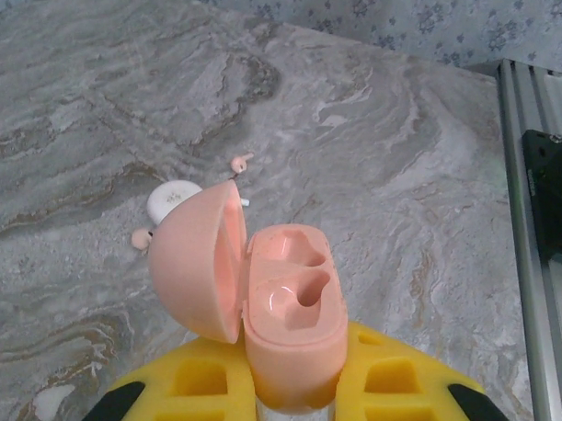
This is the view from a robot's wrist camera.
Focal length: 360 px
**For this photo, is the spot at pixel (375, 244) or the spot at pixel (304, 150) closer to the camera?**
the spot at pixel (375, 244)

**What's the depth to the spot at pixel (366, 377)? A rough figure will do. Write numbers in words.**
sixty-four millimetres

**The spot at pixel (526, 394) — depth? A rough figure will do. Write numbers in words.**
two hundred forty-one millimetres

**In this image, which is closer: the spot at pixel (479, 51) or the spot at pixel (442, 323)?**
the spot at pixel (442, 323)

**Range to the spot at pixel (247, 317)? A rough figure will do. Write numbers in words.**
sixty-nine millimetres

